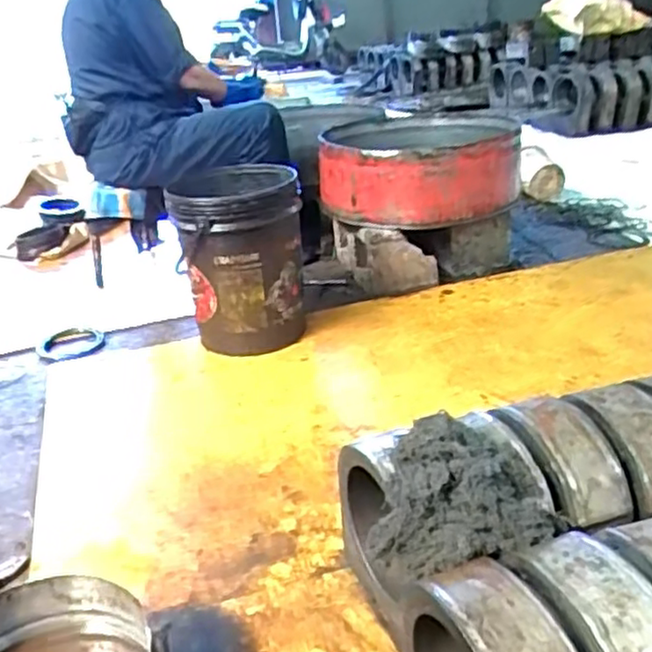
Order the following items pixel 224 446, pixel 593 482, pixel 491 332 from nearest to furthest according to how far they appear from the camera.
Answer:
pixel 593 482 < pixel 224 446 < pixel 491 332

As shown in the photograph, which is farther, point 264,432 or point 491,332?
point 491,332

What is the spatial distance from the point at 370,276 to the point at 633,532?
1260 mm

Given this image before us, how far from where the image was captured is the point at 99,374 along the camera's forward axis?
1.693 metres

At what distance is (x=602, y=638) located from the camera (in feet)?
1.885

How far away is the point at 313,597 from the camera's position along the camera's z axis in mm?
953

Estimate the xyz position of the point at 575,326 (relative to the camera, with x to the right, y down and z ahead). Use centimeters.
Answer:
(58.8, 0.1, 163.1)

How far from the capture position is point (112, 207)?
206.8 centimetres

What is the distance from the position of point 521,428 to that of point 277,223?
82.6 cm

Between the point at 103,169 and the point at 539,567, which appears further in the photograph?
the point at 103,169

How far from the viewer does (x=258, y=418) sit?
4.622 ft

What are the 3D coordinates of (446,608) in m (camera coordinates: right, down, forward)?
(0.107, 0.250, 0.612)

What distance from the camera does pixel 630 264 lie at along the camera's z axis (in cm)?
198.4

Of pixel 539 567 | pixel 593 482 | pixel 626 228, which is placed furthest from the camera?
pixel 626 228

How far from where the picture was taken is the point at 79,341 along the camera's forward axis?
1792 mm

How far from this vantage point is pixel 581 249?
213.7cm

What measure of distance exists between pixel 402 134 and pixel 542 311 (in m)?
0.860

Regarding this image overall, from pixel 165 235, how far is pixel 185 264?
0.994 meters

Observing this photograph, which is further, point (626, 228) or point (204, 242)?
point (626, 228)

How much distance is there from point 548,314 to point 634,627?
3.913 feet

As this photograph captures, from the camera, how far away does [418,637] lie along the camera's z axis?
701 millimetres

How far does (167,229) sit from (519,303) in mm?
1363

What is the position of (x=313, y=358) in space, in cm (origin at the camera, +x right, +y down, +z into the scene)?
(-2.9, 7.6, 159.3)
